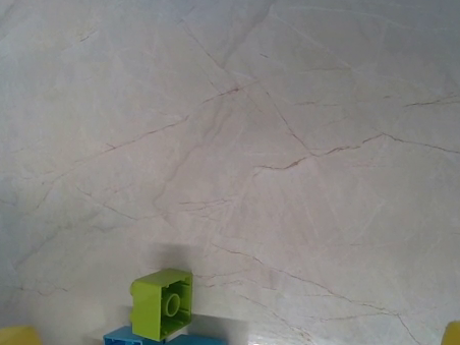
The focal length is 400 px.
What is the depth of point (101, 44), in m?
0.27
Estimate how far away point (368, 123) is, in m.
0.19
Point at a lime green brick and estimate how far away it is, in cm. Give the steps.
Position in the image: (162, 294)
Opposite edges: (161, 271), (161, 340)
Size in the image = 340 - 271 = 69 px
True size ~ 3.8 cm
Distance = focal length * true size / size in the image = 400 * 3.8 / 69 = 22.0 cm
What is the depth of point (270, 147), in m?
0.22
